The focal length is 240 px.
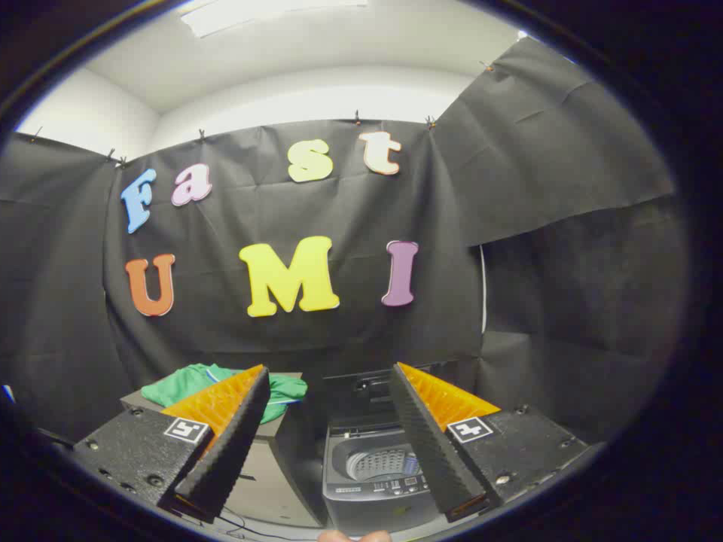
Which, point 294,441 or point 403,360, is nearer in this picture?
point 294,441

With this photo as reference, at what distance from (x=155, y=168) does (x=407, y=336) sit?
150.4 centimetres

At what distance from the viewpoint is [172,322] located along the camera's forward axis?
0.785m

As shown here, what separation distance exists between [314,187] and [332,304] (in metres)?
0.524

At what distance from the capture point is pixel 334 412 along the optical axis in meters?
0.523

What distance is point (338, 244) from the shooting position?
35.13 inches

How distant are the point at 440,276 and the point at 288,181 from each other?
75.0 cm

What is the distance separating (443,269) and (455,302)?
16.1cm

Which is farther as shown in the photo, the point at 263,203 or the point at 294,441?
the point at 263,203

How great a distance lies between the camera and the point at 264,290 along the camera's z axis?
0.848 meters

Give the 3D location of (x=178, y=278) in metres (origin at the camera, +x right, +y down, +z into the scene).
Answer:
(-0.753, 0.031, 0.795)

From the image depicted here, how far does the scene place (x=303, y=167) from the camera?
88.4 cm

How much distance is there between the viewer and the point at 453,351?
3.023 feet

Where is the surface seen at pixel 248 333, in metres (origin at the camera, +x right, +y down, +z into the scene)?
(-0.439, 0.285, 0.849)

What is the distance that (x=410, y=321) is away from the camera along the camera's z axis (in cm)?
97.3

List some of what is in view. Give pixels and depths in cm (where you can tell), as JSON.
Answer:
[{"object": "steel drum", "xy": [383, 464]}, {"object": "low cabinet", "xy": [266, 482]}, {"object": "thin cable", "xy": [244, 528]}, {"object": "grey top-loading washing machine", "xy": [372, 500]}, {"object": "green garment", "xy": [187, 382], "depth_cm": 38.6}]

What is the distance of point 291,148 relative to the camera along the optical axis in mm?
876
